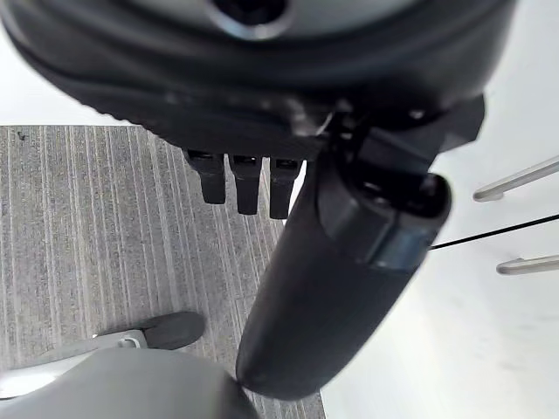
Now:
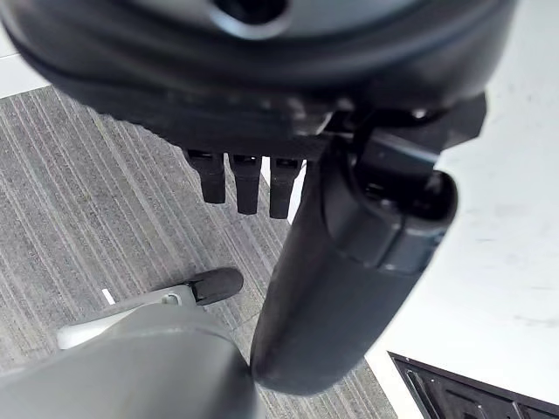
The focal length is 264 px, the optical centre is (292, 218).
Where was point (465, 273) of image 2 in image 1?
out of view
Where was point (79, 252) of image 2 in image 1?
[86, 289]
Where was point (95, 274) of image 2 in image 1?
[93, 316]
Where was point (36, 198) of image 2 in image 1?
[69, 224]
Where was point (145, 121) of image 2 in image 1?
on the gripper
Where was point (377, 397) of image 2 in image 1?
out of view
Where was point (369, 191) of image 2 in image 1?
on the gripper
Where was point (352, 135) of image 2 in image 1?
on the gripper
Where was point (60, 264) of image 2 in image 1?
[64, 296]
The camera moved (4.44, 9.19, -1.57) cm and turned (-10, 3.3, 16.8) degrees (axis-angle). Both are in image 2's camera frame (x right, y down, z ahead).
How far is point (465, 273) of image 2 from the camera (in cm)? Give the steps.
Same point in image 1: out of view, so can't triangulate
Estimated depth ≈ 30.2 cm
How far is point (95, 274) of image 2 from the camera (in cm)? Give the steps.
Same point in image 1: (93, 316)
Lens distortion: small
Corrected for the turn = (93, 316) rotated by (10, -3.3, -16.8) degrees = (113, 323)
Shift in y = 323 - 274 = 49 px
Pixels from centre = 323 - 218 = 105 px
Depth = (focal length × move down - pixels from centre × move ahead) / shift = (264 × 9.19 - 105 × (-1.57)) / 49 = (2426.16 - (-164.85)) / 49 = 2591.01 / 49 = 52.9 cm
